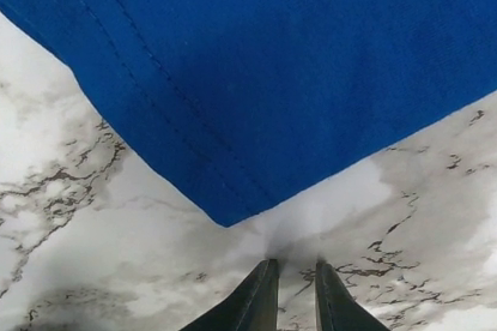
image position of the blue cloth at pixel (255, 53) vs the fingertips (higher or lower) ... higher
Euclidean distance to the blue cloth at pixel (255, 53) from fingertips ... 7 cm
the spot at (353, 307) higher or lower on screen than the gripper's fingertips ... lower
